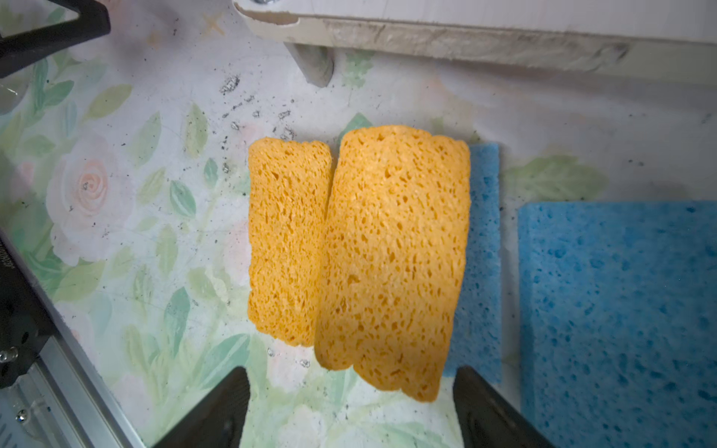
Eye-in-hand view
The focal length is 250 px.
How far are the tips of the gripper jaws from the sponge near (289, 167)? About 111 millimetres.
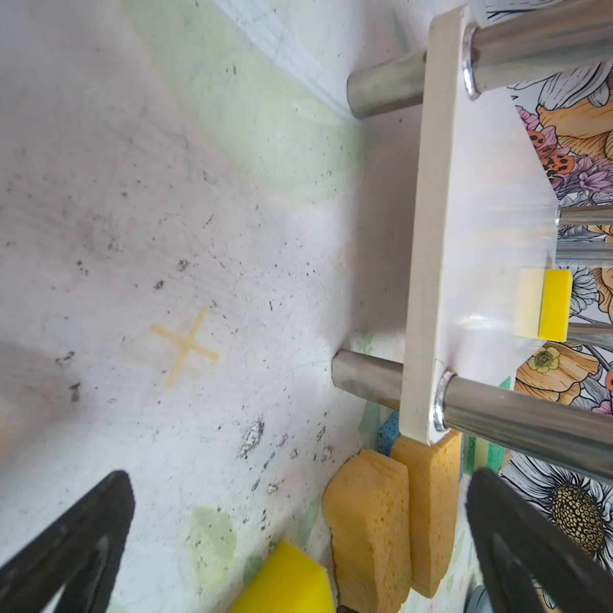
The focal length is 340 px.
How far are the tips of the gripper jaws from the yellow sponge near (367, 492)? About 134 millimetres.
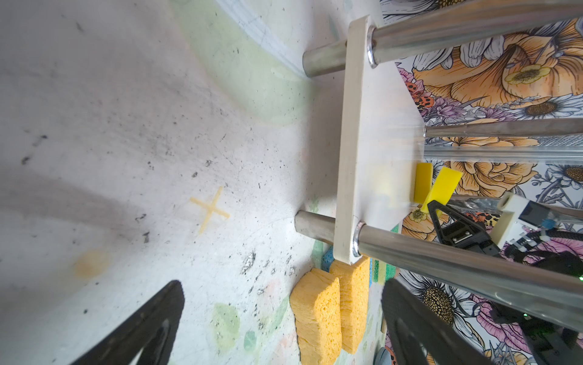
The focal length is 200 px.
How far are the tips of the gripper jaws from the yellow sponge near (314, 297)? About 135 millimetres.
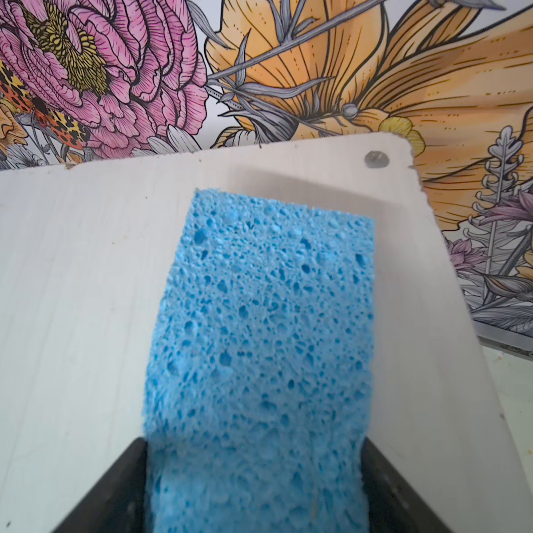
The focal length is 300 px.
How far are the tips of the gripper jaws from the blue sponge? About 25 millimetres.
